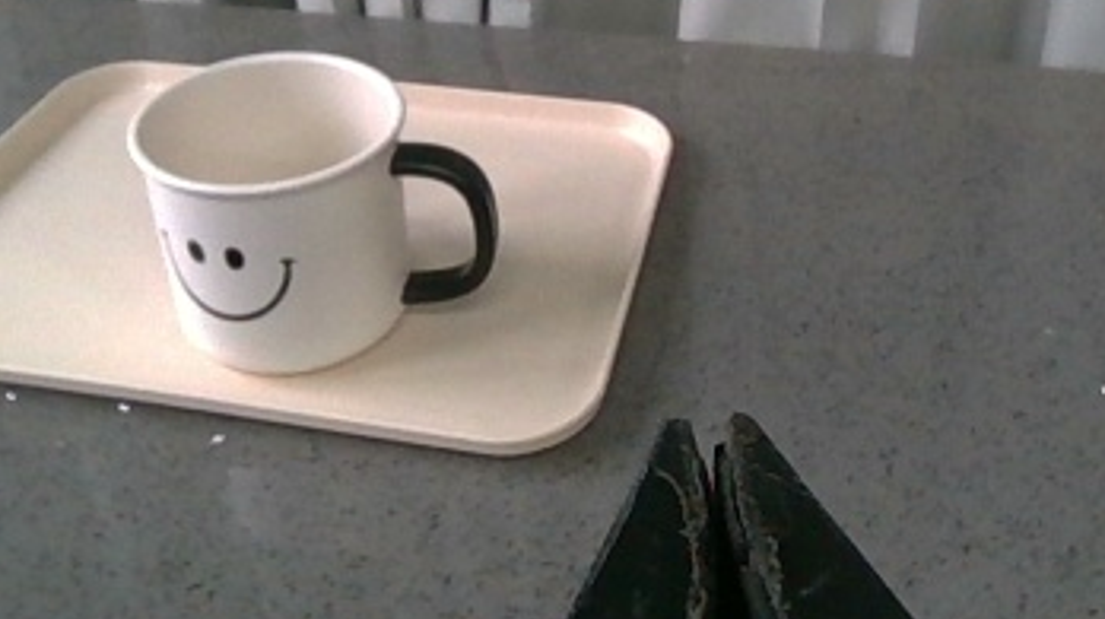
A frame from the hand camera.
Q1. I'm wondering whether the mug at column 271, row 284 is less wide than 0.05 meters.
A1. No.

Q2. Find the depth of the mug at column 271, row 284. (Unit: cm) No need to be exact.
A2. About 43 centimeters.

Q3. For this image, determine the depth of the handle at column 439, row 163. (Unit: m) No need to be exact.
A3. About 0.44 meters.

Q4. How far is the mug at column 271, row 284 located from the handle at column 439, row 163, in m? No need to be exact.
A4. About 0.07 meters.

